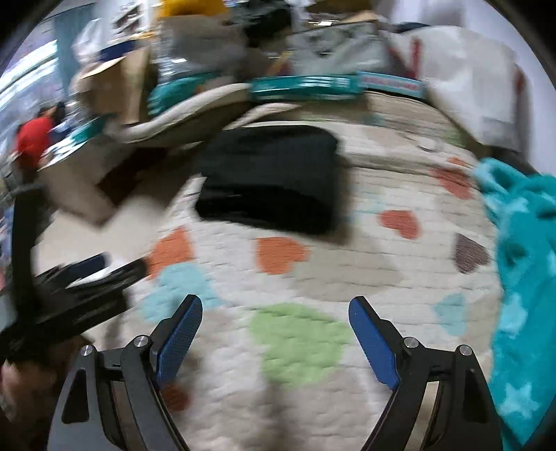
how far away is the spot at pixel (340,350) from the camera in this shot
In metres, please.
roughly 0.163 metres
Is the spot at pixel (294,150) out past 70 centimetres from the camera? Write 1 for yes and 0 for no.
0
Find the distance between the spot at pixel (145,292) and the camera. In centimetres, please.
roughly 22.0 centimetres
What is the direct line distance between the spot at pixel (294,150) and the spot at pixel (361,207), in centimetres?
roughly 12.3 centimetres
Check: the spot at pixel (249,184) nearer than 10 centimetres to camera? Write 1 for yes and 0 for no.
0
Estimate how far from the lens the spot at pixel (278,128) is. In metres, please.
roughly 0.302 metres
